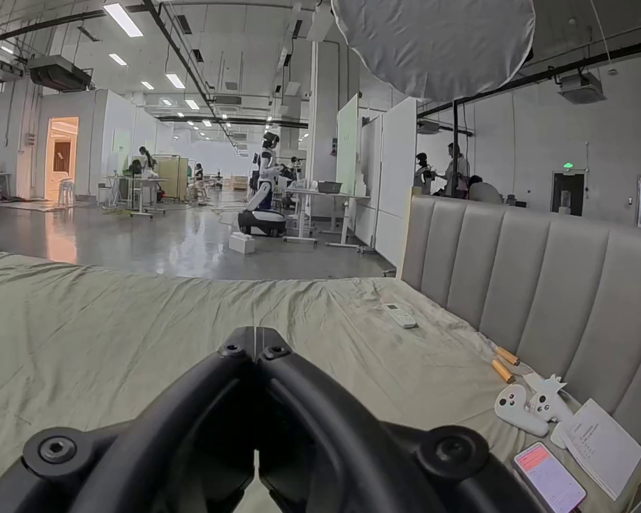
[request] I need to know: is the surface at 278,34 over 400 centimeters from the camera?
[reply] Yes.
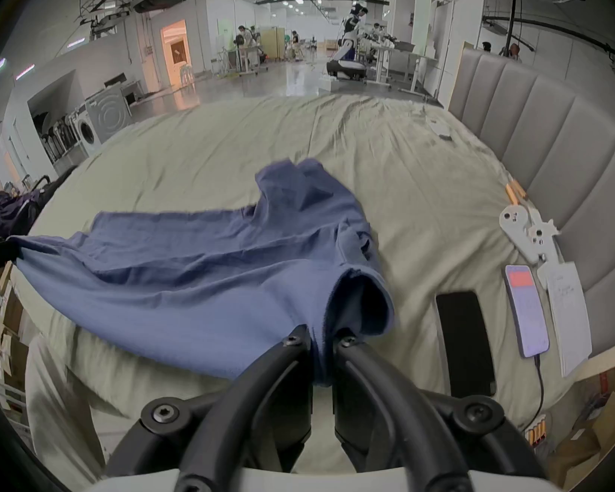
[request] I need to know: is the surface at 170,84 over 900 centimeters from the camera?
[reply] No.
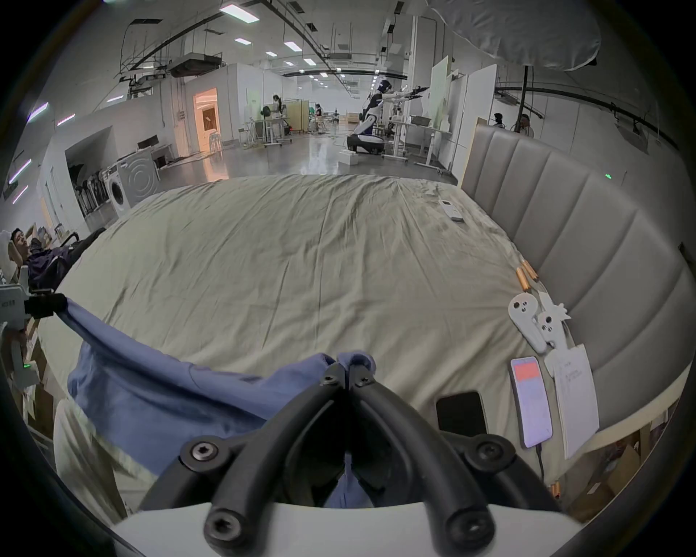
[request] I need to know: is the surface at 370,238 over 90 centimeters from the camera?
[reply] No.
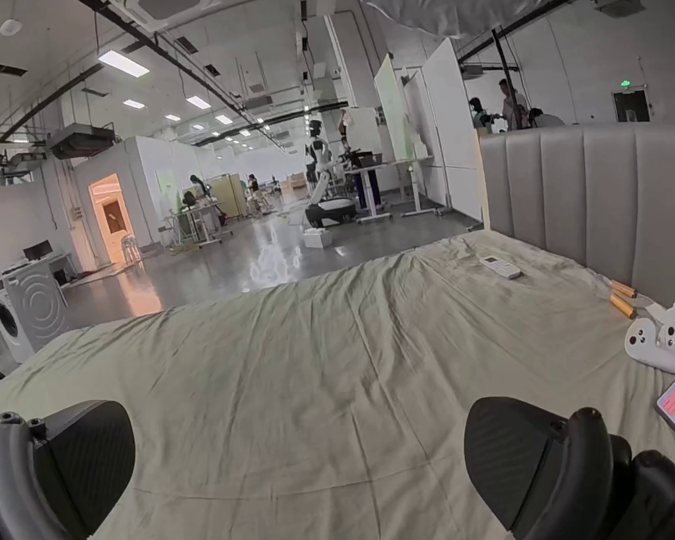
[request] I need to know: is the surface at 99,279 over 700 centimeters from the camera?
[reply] No.
